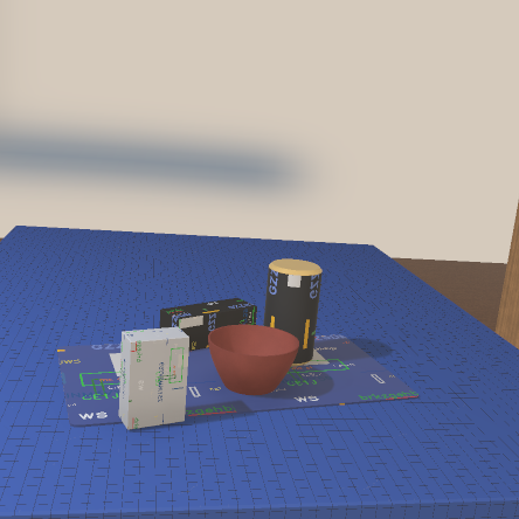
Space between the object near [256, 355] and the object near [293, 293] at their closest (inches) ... 0.7 in
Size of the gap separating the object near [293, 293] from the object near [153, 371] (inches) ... 6.9 in
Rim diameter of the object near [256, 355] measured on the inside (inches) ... 3.9 in
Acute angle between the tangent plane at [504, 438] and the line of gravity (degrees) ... 90 deg
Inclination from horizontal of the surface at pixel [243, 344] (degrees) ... 69 deg
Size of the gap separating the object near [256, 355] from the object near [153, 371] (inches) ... 2.2 in
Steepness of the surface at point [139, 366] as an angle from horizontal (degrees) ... 90 deg
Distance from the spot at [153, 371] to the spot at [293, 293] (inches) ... 8.9 in
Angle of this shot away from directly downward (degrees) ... 77 deg
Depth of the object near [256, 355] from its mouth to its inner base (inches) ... 1.9 in
